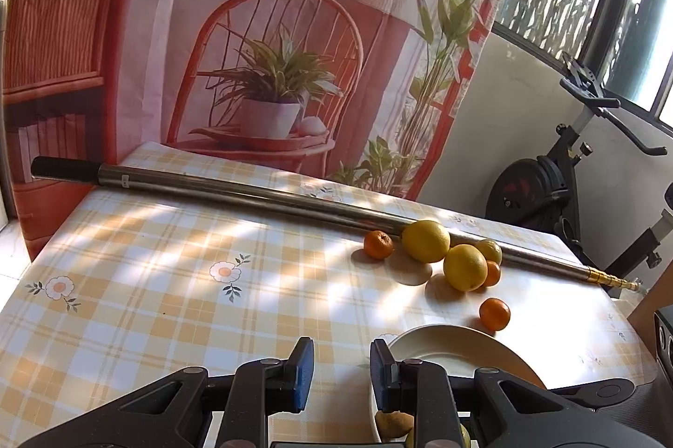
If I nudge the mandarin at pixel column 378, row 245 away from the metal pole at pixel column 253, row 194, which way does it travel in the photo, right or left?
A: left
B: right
B
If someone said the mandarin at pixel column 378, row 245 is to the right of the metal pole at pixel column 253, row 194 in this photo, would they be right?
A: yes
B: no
A
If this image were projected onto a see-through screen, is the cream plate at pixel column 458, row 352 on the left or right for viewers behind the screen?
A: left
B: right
A
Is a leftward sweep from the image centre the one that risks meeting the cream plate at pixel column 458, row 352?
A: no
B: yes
A
